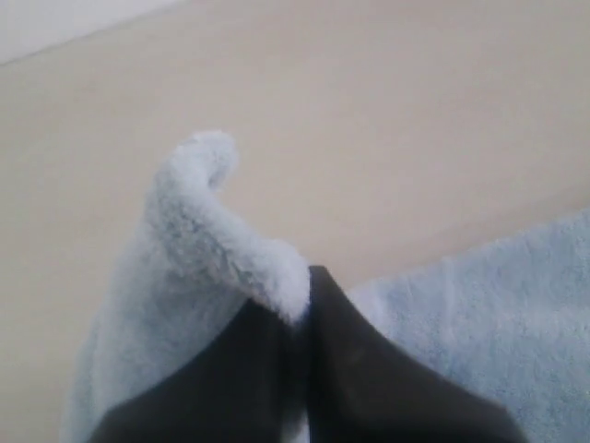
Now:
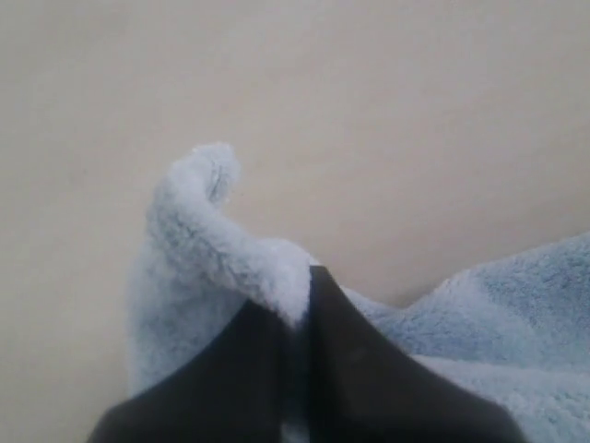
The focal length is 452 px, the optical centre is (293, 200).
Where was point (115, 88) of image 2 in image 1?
[150, 167]
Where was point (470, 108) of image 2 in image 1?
[411, 227]
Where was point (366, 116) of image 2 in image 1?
[341, 220]
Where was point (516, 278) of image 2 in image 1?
[430, 346]
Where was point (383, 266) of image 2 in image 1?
hidden
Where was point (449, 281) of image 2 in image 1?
hidden
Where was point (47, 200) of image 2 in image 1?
[76, 245]
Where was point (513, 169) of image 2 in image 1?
[436, 272]
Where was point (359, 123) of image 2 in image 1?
[335, 224]
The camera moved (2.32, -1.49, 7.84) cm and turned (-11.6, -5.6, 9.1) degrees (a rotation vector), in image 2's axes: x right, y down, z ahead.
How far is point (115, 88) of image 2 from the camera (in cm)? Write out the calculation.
Same point in image 1: (150, 167)
Lens distortion: small
With the camera's turn undone = (150, 167) rotated by (11.6, 5.6, -9.1) degrees = (183, 95)
Shift in x = 183 - 115 = 68 px
Pixels from centre = 183 - 293 = -110 px
Depth = (focal length · move right - pixels from centre · move ahead) / shift = (452 · 2.32 - (-110) · 7.84) / 68 = (1048.64 - (-862.4)) / 68 = 1911.04 / 68 = 28.1 cm
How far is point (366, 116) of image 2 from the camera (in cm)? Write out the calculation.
Same point in image 1: (341, 220)
Lens distortion: small
With the camera's turn undone = (341, 220) rotated by (11.6, 5.6, -9.1) degrees = (382, 116)
Shift in x = 382 - 366 = 16 px
Pixels from centre = 382 - 293 = 89 px
Depth = (focal length · move right - pixels from centre · move ahead) / shift = (452 · 2.32 - 89 · 7.84) / 16 = (1048.64 - 697.76) / 16 = 350.88 / 16 = 21.9 cm
